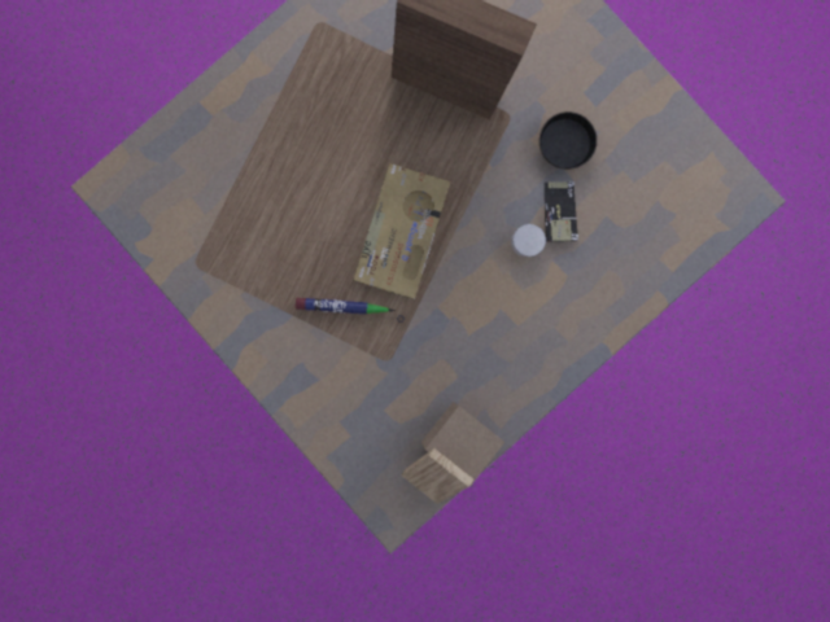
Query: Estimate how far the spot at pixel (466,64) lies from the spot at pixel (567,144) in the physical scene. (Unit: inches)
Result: roughly 9 inches
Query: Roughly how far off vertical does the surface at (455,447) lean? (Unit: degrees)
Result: roughly 90°
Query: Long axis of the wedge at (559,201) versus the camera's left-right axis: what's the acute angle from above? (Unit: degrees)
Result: roughly 89°
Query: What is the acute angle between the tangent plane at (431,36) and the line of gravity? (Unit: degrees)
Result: roughly 0°
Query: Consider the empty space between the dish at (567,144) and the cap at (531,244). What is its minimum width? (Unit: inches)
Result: roughly 3 inches
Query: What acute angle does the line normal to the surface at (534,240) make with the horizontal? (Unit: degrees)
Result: roughly 90°
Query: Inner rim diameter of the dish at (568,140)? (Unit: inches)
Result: roughly 3 inches
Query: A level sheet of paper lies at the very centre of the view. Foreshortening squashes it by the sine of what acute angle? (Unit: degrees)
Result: roughly 86°
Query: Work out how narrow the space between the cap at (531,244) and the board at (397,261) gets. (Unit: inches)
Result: roughly 4 inches
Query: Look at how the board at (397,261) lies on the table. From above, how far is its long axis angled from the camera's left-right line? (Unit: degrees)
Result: roughly 73°
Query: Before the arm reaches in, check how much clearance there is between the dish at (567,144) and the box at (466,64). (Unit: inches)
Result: roughly 3 inches
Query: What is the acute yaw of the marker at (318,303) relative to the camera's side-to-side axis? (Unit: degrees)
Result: roughly 4°
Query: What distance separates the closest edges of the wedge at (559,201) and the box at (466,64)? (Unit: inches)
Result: roughly 4 inches
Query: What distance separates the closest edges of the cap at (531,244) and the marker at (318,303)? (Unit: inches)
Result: roughly 7 inches
